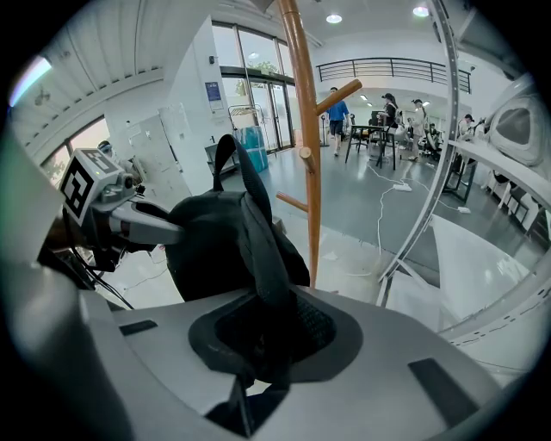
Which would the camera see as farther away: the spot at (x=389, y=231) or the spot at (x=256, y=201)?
The spot at (x=389, y=231) is further.

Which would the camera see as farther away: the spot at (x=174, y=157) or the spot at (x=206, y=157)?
The spot at (x=206, y=157) is further.

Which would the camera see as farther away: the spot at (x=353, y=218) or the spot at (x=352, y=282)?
The spot at (x=353, y=218) is further.

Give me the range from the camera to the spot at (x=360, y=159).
It's 2370 millimetres away.

